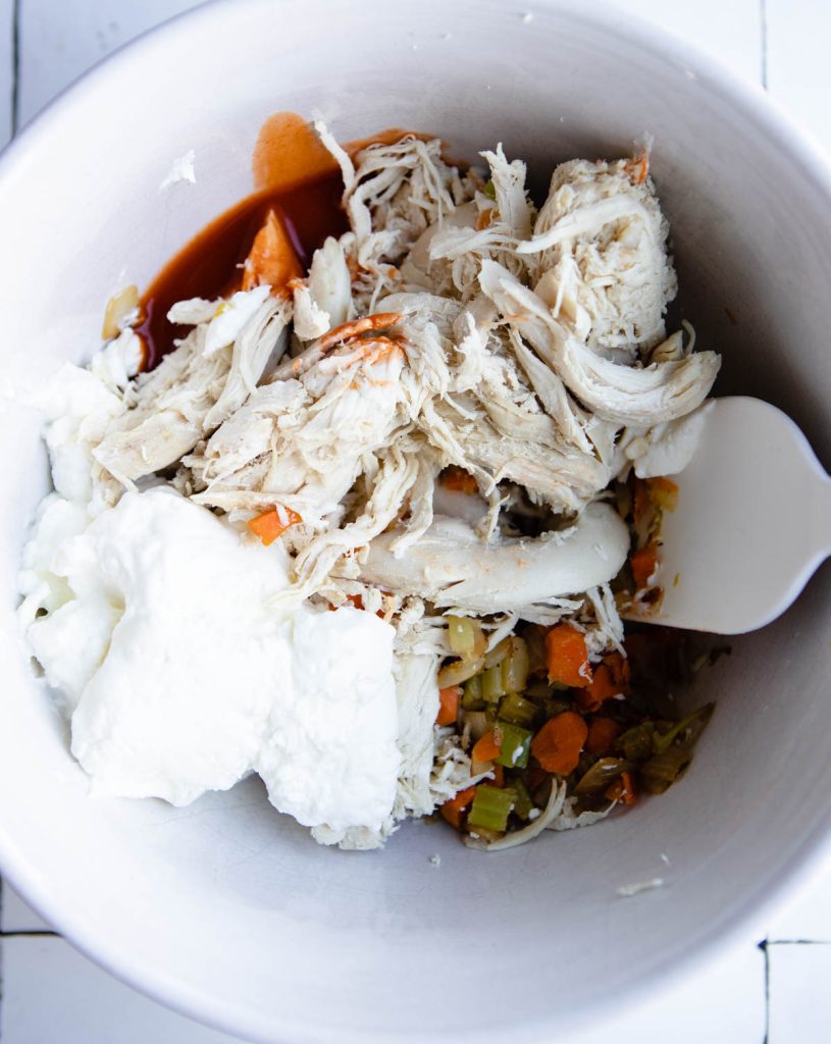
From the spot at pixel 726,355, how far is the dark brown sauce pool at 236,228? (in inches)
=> Looks like 5.6 inches.
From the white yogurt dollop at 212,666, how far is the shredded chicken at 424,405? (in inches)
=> Looks like 3.4 inches.
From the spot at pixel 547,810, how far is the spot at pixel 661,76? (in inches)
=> Looks like 7.7 inches.
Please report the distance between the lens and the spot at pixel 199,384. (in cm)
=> 39.1 centimeters from the camera.
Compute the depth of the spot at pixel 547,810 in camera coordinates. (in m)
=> It's 0.399 meters away.
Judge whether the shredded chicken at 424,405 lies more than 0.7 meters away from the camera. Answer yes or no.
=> No
